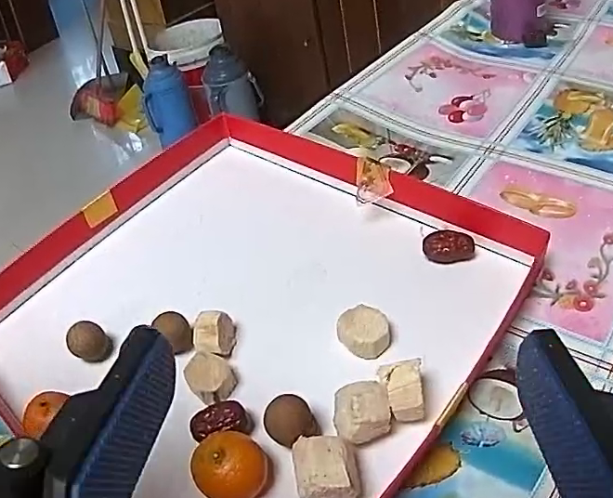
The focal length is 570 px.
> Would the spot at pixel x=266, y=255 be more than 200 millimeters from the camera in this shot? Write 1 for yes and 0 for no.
1
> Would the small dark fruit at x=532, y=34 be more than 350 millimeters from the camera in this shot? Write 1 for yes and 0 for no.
1
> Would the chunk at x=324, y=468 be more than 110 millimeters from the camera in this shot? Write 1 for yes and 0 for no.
1
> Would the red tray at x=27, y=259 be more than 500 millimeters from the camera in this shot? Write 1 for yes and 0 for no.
0
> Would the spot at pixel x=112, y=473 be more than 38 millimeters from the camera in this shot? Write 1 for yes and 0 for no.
1
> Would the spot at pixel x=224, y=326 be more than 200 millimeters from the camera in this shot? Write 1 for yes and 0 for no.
1
